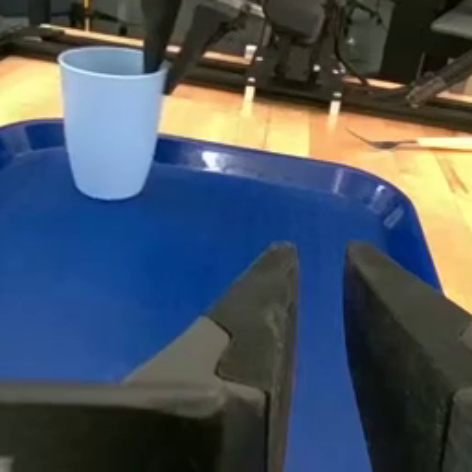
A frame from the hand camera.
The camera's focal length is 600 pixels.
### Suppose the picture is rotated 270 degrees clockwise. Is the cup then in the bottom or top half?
bottom

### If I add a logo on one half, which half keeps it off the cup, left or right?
right

